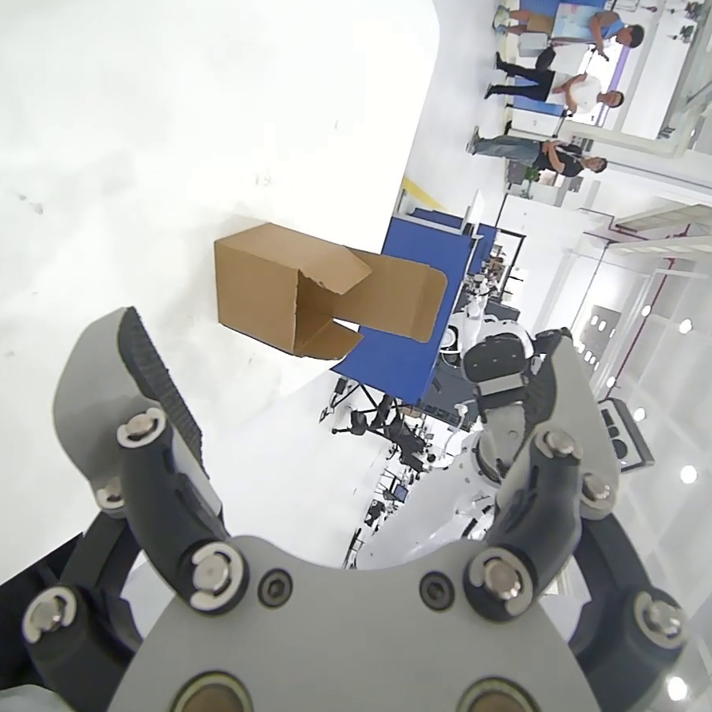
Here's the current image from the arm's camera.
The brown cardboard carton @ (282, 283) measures 4.2 in across.
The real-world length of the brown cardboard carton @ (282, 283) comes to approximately 8.1 in.
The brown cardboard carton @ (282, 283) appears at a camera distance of 11.8 in.
